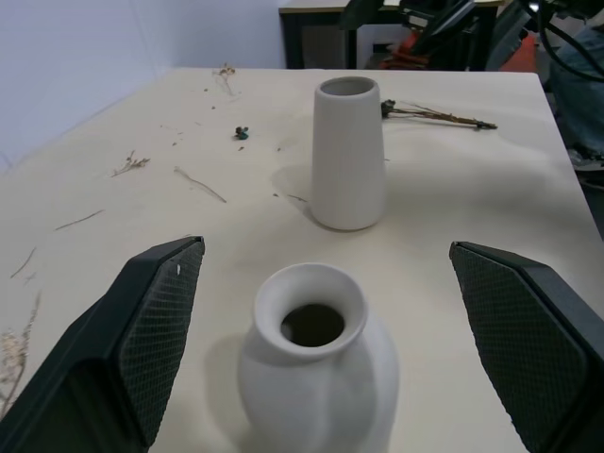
Of the point at (18, 375) and the point at (310, 440), the one sitting further away is the point at (18, 375).
The z-distance from the camera to the point at (423, 125) is 0.56 metres.
In the real scene, the point at (326, 176) and the point at (557, 161) are separated by 0.32 metres, point to point.
